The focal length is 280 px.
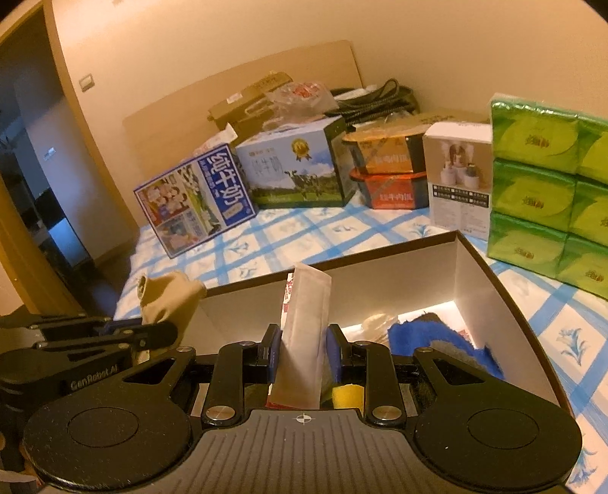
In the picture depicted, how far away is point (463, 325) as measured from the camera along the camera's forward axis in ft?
1.046

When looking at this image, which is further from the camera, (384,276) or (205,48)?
(205,48)

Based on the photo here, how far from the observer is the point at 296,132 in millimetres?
619

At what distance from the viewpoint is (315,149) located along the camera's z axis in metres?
0.614

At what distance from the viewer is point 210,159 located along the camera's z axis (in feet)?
2.216

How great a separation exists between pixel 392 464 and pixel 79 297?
2962mm

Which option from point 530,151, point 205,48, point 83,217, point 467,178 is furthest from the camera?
point 83,217

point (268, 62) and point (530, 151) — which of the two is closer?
point (530, 151)

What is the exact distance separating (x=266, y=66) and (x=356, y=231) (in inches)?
48.29

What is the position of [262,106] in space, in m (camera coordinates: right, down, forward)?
(-0.175, -0.662, 1.074)

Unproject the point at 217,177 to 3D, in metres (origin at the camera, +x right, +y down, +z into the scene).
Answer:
(-0.227, -0.224, 0.703)

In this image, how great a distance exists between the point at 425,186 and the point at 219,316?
1.518 ft

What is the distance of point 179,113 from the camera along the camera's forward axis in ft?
3.943

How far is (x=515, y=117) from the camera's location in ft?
0.841

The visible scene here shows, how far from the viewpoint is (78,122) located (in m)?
1.048

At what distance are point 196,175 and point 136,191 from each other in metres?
0.166

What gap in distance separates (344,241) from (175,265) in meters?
0.445

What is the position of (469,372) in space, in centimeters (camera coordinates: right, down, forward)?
(5.0, 3.4, 7.1)

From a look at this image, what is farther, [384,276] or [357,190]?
[357,190]

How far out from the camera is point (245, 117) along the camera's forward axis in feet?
3.689

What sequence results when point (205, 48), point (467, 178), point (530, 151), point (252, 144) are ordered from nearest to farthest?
1. point (530, 151)
2. point (467, 178)
3. point (252, 144)
4. point (205, 48)

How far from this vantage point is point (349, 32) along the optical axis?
1.234 metres

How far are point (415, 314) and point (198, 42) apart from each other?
5.242 ft
